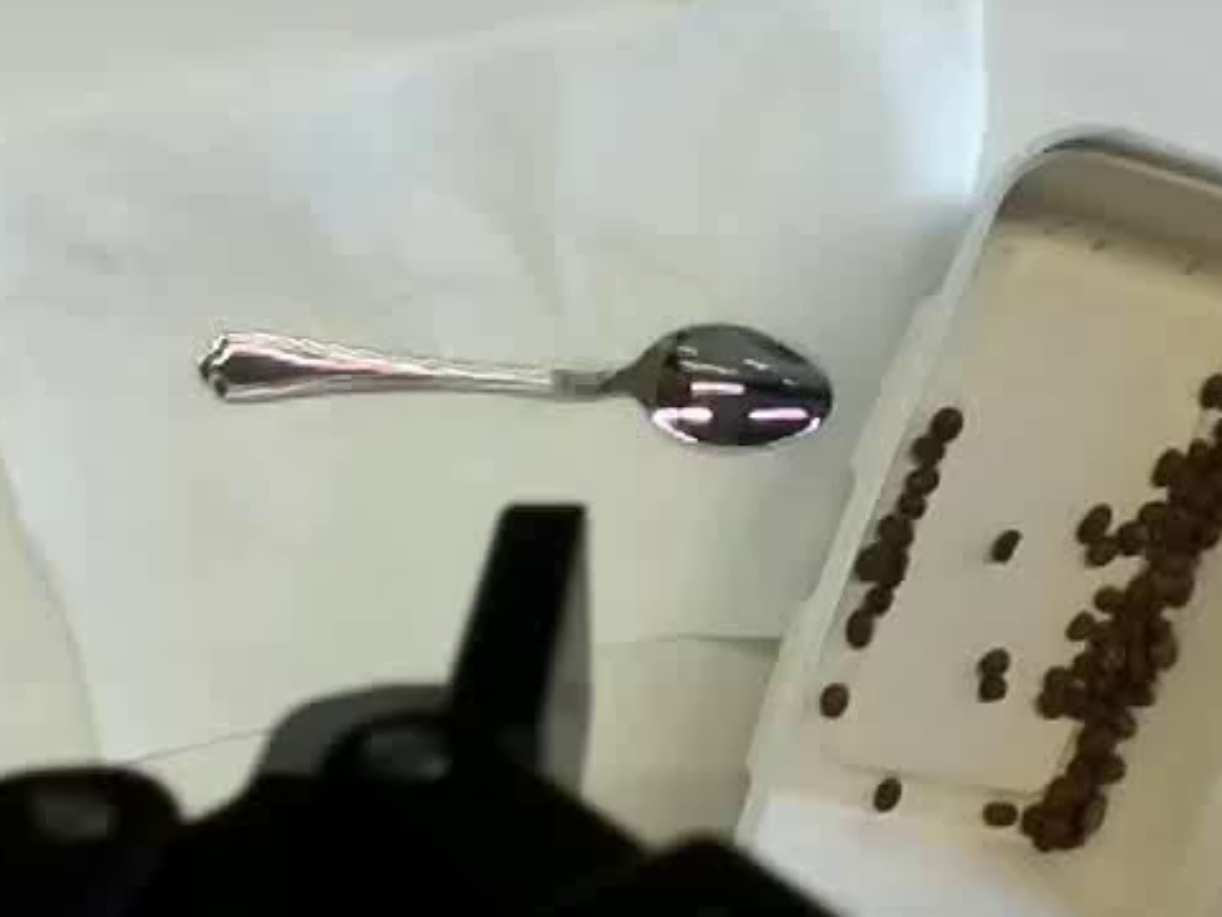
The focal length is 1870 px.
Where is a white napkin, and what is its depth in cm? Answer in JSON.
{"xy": [566, 189], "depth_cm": 50.5}
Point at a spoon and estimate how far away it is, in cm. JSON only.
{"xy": [734, 393], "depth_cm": 51.8}
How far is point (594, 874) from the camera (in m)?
0.097
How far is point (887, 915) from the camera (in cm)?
53.3
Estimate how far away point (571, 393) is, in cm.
52.1
